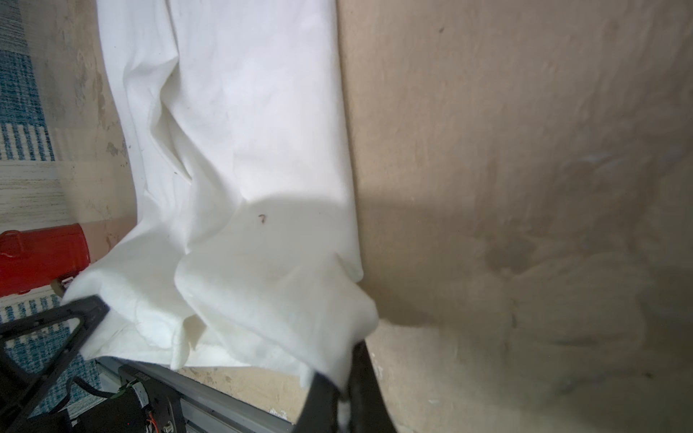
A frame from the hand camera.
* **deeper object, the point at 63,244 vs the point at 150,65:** the point at 63,244
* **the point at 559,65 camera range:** 7.5 cm
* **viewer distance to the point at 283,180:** 13.0 cm
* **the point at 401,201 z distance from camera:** 10.7 cm
